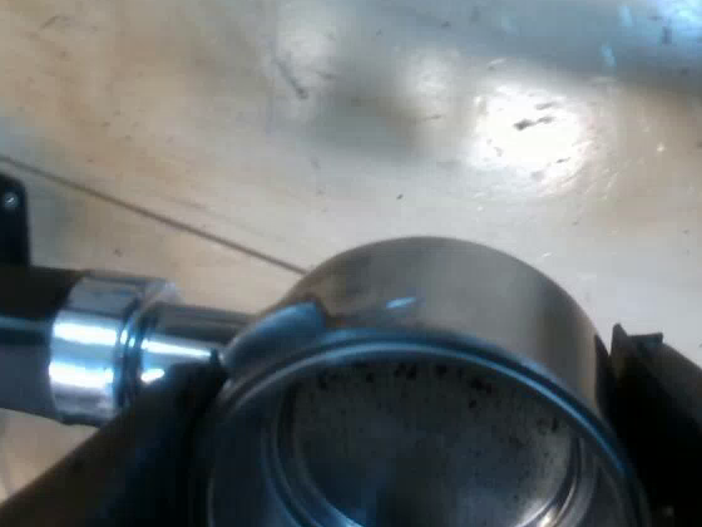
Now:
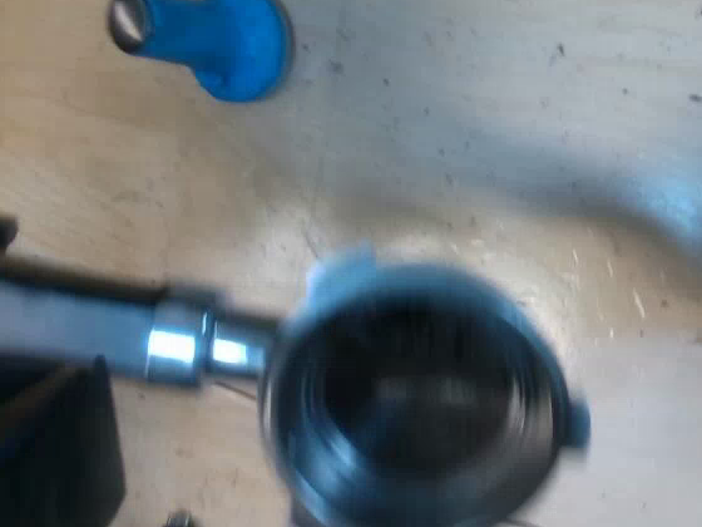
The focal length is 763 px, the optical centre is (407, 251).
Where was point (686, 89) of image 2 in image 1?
out of view
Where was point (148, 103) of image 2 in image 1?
out of view
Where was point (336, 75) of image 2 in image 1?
out of view
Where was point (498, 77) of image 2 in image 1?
out of view
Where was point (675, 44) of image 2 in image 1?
out of view
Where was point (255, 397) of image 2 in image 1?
[240, 248]
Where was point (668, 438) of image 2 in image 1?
out of view
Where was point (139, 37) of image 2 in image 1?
out of view
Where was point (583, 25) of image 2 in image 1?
out of view
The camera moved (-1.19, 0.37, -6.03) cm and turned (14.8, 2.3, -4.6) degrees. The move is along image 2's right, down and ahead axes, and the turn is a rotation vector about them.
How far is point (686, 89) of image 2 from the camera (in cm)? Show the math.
Same point in image 1: out of view, so can't triangulate
Estimated depth ≈ 27.8 cm
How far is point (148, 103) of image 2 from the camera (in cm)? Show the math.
Same point in image 1: out of view, so can't triangulate
Estimated depth ≈ 37.8 cm
